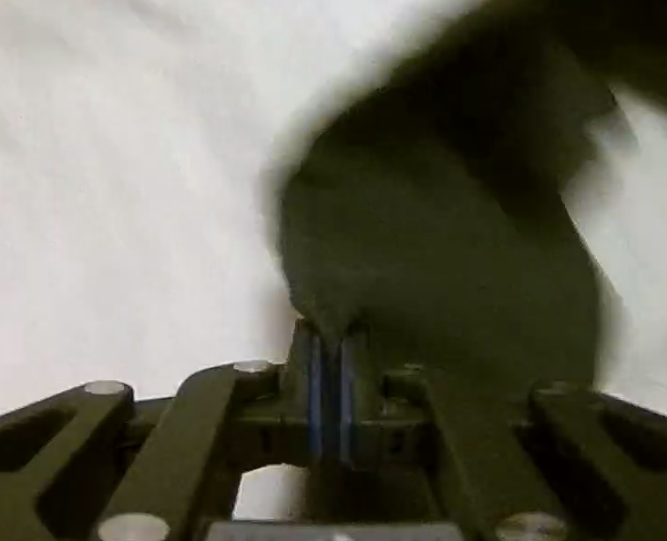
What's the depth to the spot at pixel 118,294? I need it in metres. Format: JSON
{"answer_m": 0.26}

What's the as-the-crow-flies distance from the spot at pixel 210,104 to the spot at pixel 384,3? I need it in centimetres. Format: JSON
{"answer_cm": 11}

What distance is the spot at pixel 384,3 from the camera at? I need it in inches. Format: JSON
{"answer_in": 13}

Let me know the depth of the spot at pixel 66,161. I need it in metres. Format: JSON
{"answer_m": 0.29}

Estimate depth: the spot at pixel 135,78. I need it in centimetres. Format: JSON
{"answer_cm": 31}

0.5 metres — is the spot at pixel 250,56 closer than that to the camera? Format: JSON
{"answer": true}

